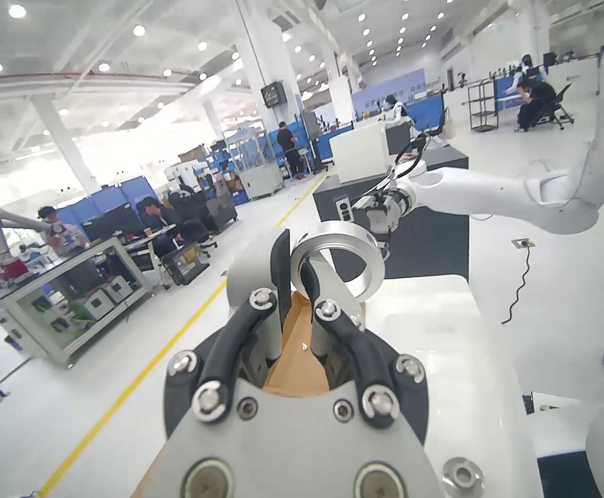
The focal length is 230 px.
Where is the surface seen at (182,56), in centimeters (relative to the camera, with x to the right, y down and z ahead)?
(-285.2, -496.8, 542.1)

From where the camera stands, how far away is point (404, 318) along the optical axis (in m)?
0.572

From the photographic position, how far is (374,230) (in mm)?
474

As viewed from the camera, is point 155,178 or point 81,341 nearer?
point 81,341

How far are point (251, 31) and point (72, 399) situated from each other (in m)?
7.029

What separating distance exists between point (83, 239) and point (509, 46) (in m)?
9.007

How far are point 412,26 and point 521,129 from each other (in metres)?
3.974

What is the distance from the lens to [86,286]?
2.641 metres

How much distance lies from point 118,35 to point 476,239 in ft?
21.791

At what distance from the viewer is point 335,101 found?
631.9cm

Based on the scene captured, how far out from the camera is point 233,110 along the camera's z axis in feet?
21.235

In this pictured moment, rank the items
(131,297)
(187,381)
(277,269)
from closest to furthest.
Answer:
(187,381), (277,269), (131,297)

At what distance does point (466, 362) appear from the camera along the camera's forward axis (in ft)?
1.398

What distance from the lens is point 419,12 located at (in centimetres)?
508.3

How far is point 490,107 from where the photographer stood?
4607mm

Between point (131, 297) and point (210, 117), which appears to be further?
point (210, 117)

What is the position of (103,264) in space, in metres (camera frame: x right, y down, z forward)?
(-2.821, 0.182, 3.209)
